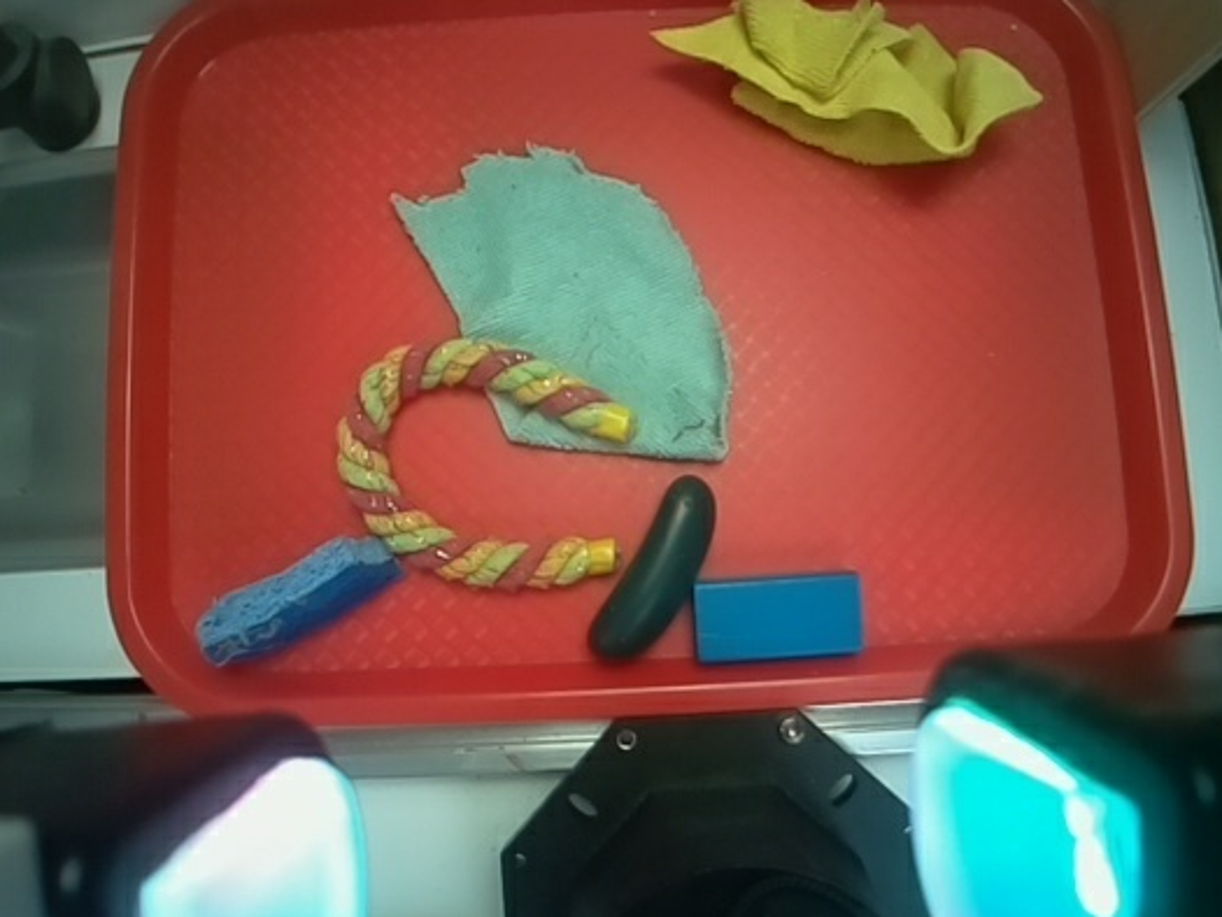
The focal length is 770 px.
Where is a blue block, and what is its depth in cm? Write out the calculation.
Position in the image: (776, 613)
Opposite edges: (694, 623), (861, 614)
Span in the image = sqrt((861 - 694)**2 + (623 - 614)**2) = 167 px
True span ~ 6.2 cm
Distance = focal length * true span / span in the image = 770 * 6.2 / 167 = 28.6 cm
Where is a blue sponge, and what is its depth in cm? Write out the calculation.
Position in the image: (294, 601)
Opposite edges: (204, 648), (387, 552)
Span in the image = sqrt((387 - 204)**2 + (648 - 552)**2) = 207 px
True span ~ 7.8 cm
Distance = focal length * true span / span in the image = 770 * 7.8 / 207 = 29.0 cm
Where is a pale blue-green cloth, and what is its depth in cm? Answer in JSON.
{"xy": [580, 299], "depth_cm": 30.2}
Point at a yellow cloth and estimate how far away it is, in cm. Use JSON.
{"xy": [857, 73], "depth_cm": 28.2}
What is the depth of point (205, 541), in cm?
29.3
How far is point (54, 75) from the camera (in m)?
0.29
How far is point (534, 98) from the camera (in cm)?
31.3
